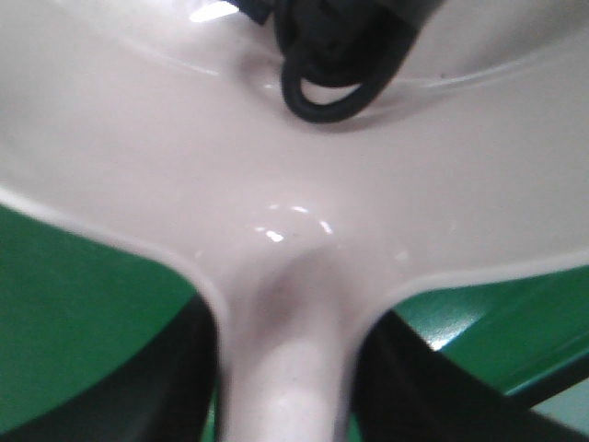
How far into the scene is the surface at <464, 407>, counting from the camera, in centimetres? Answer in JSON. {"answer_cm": 6.4}
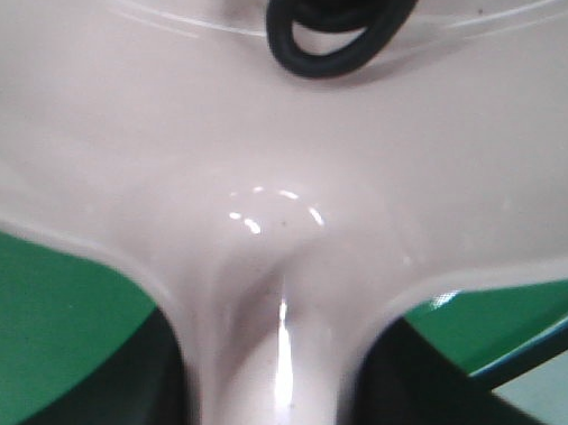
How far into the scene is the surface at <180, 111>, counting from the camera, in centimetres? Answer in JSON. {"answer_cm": 11.8}
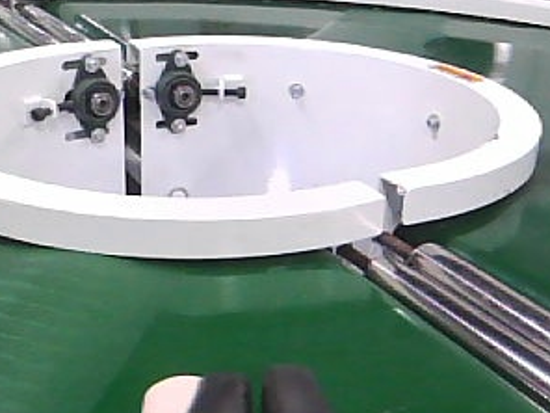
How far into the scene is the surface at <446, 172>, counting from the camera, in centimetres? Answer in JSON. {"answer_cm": 75.4}
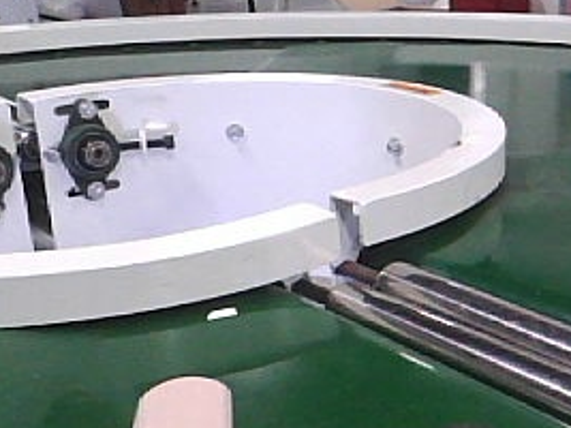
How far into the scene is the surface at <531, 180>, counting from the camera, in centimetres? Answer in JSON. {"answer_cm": 87.3}
